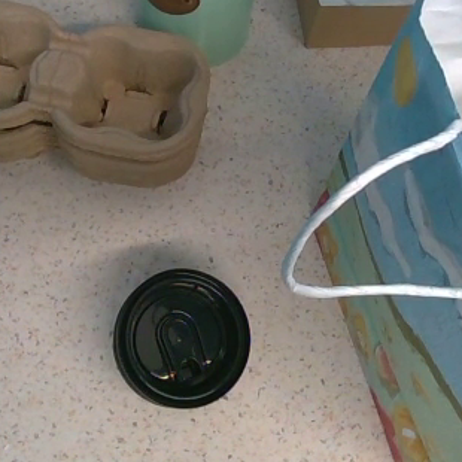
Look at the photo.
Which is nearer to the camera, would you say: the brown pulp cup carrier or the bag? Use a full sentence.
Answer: From the camera's viewpoint, the closer of the brown pulp cup carrier and the bag is the bag.
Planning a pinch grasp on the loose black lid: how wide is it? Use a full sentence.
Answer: The real width of the loose black lid is roughly 90 mm.
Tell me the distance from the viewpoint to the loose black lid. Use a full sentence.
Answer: The depth of the loose black lid is 393 mm.
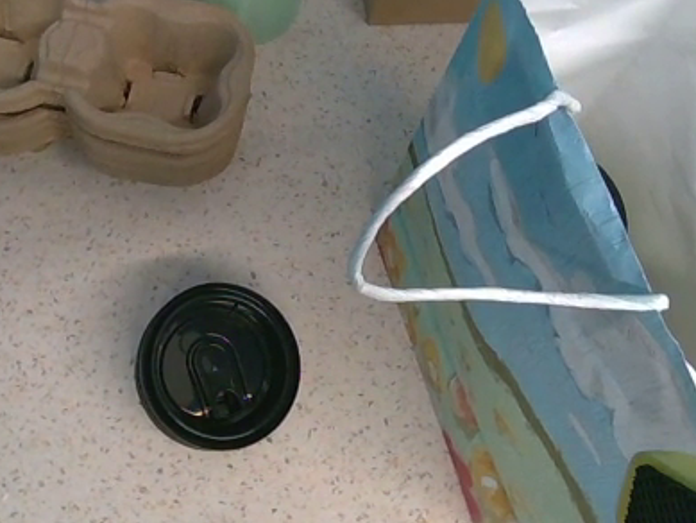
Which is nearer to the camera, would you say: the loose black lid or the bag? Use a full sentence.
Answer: From the camera's viewpoint, the closer of the loose black lid and the bag is the bag.
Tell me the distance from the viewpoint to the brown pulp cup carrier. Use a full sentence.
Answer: The depth of the brown pulp cup carrier is 408 mm.
